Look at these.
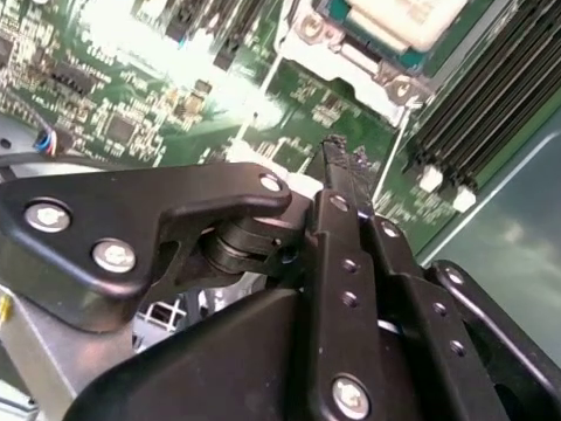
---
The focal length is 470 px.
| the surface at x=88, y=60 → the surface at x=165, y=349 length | 0.17 m |
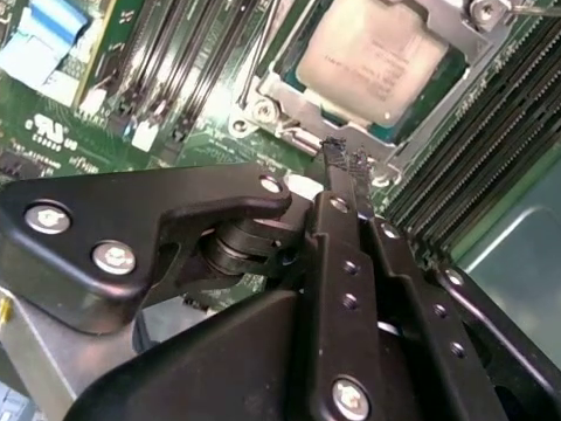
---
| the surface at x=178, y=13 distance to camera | 0.16 m |
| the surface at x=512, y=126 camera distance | 0.18 m |
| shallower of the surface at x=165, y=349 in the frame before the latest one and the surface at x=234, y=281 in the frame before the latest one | The surface at x=165, y=349 in the frame before the latest one |
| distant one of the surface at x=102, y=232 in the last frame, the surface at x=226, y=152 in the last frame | The surface at x=226, y=152 in the last frame |
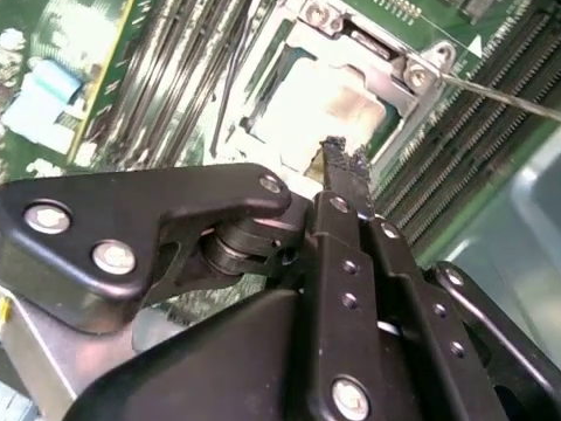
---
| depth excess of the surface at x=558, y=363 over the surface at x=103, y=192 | 0.07 m |
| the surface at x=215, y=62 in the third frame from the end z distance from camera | 0.20 m |
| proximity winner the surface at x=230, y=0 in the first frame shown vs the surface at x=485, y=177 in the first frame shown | The surface at x=230, y=0 in the first frame shown |
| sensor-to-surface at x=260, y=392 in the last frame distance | 0.07 m |
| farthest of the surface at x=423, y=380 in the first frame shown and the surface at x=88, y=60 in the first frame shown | The surface at x=88, y=60 in the first frame shown |
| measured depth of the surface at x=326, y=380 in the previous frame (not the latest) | 0.06 m |
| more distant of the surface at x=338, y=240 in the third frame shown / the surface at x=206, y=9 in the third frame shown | The surface at x=206, y=9 in the third frame shown |
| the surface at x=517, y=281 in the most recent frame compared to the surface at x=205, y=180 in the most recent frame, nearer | The surface at x=205, y=180 in the most recent frame |
